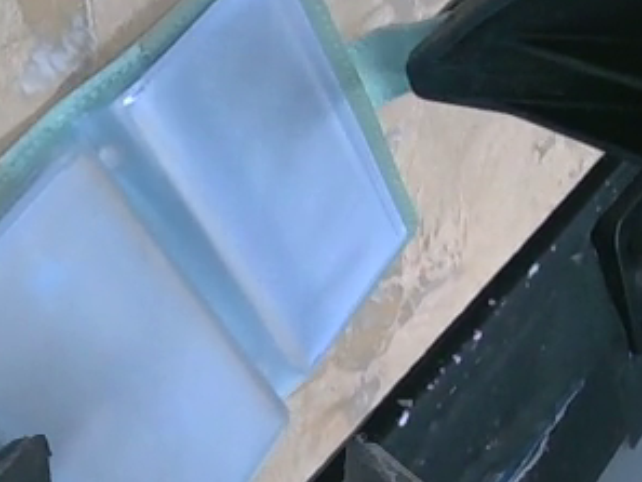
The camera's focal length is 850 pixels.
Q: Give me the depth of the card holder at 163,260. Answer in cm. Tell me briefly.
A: Estimated at 19.1 cm.
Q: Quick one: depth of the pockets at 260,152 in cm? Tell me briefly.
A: About 21.4 cm.
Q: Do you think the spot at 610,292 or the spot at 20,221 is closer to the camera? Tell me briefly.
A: The spot at 20,221 is nearer the lens.
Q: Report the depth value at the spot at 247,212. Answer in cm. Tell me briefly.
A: Somewhere near 21.1 cm.
